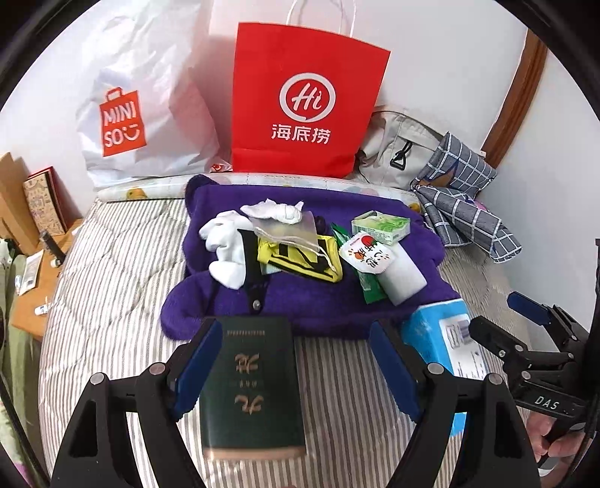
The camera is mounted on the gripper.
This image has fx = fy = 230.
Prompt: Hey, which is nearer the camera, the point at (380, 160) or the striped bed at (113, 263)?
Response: striped bed at (113, 263)

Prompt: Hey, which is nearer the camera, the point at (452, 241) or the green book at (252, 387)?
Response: green book at (252, 387)

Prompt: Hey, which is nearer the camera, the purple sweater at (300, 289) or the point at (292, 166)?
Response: purple sweater at (300, 289)

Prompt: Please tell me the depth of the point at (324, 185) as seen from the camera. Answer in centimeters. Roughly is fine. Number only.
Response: 35

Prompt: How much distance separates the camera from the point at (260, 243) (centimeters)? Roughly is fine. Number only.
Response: 25

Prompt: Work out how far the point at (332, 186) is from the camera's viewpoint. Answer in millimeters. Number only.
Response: 356

